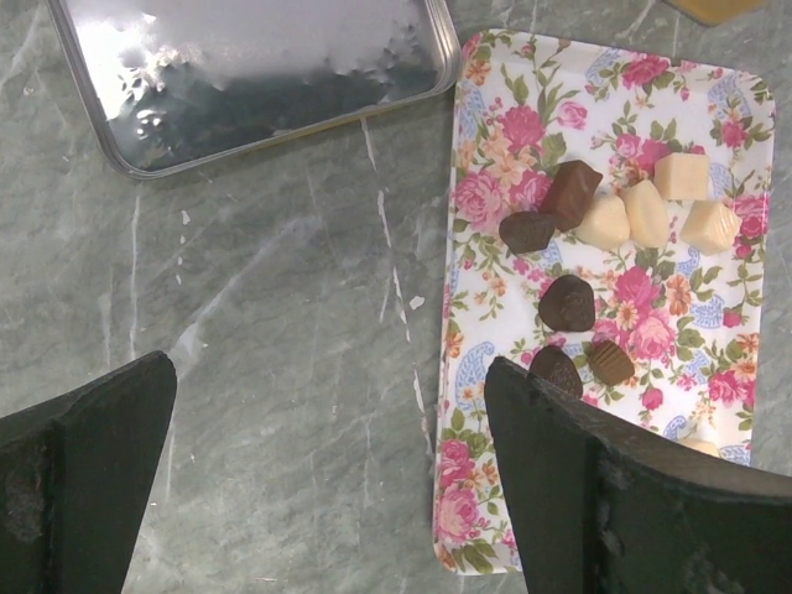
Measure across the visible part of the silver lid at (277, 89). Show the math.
Physical size ≈ 18.1 cm
Edges: (79, 89), (444, 89)
Size in pixels = 444 − 79 = 365 px
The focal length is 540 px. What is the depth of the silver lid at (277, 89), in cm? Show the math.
Depth = focal length × physical size / size in pixels = 540 × 18.1 / 365 = 26.8 cm
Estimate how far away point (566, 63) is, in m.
0.302
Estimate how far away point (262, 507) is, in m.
0.281
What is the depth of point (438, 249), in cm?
29.6
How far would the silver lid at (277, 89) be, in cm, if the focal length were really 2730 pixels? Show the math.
Depth = focal length × physical size / size in pixels = 2730 × 18.1 / 365 = 135.4 cm
